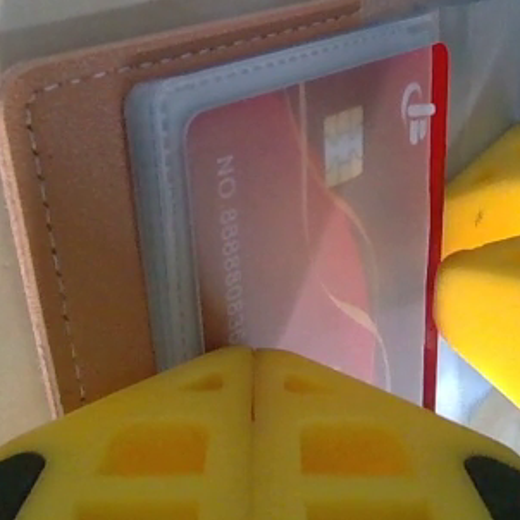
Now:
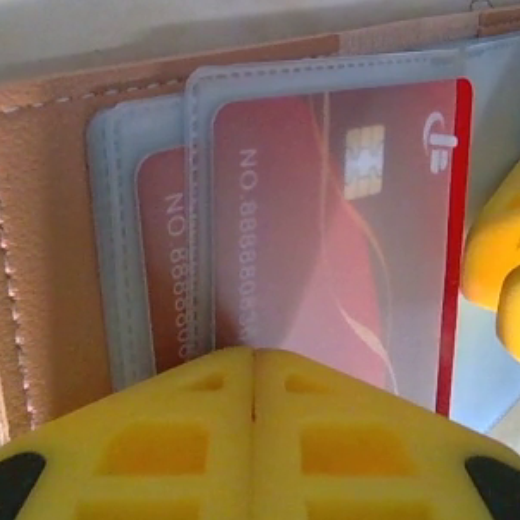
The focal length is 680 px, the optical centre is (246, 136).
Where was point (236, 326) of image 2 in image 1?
moved
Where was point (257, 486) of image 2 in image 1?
on the gripper
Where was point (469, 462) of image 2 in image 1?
on the gripper
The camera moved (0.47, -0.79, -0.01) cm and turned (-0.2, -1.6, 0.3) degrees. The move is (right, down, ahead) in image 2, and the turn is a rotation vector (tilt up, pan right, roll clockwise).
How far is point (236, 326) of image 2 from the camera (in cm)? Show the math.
Same point in image 1: it moved, so can't triangulate
Estimated depth ~ 9.3 cm
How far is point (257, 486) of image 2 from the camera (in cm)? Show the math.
Same point in image 1: it moves with the camera, so can't triangulate
Estimated depth ~ 6.0 cm
